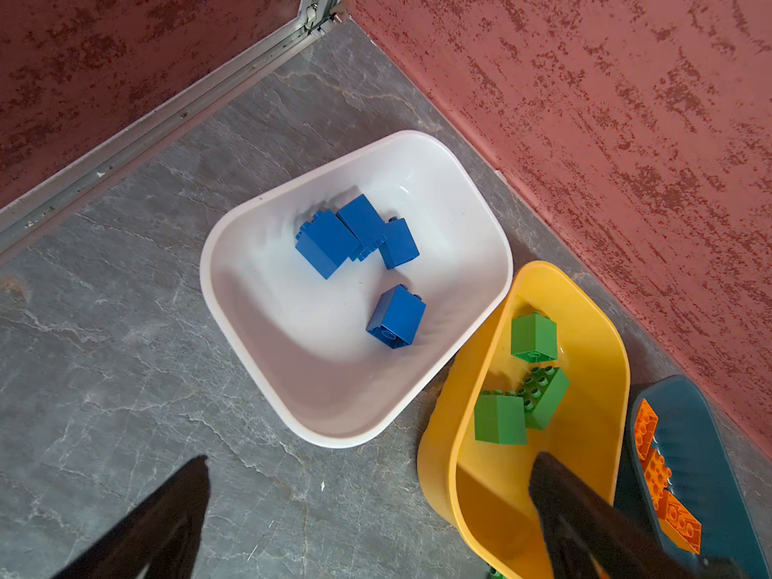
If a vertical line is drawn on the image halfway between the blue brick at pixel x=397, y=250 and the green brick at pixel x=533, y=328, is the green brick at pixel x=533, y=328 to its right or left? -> Right
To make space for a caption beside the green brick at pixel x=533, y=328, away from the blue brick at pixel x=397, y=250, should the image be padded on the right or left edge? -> Right
